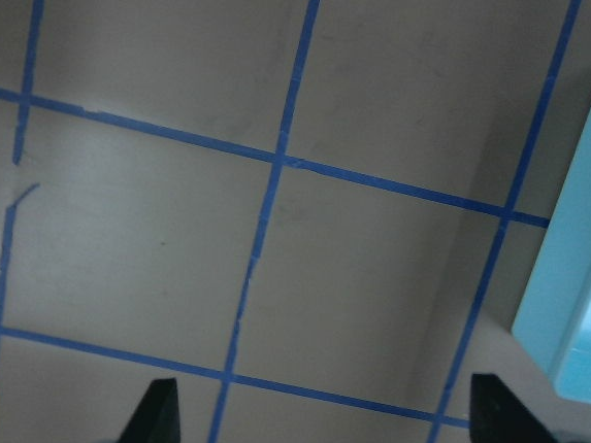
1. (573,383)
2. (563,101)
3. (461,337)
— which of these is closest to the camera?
(573,383)

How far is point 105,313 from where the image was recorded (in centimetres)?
49.8

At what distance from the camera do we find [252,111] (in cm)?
45.9

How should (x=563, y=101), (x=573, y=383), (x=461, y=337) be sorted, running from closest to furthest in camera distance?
1. (x=573, y=383)
2. (x=563, y=101)
3. (x=461, y=337)

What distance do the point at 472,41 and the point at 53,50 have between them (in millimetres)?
393

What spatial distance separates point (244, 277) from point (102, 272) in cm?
14.6

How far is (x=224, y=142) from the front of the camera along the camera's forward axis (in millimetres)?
464

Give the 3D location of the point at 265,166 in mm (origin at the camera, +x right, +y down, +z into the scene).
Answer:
(-29, -54, 471)

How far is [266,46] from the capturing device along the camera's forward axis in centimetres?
44.6

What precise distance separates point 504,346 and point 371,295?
0.519 ft

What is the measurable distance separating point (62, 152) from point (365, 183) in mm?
298

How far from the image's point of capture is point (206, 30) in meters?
0.441

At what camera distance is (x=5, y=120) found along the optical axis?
0.452 metres

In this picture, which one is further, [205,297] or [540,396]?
[540,396]

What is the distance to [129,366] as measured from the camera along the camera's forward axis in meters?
0.512

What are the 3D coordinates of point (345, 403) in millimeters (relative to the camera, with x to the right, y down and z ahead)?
(54, 200, 531)

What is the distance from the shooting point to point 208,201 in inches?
18.77

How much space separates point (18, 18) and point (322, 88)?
0.289 metres

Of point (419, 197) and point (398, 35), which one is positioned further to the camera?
point (419, 197)

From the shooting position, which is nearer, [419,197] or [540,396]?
[419,197]

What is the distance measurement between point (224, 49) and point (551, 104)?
12.57 inches

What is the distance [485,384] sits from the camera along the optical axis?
138mm

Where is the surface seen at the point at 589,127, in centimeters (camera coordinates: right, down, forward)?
(28.1, -9.0, 46.2)
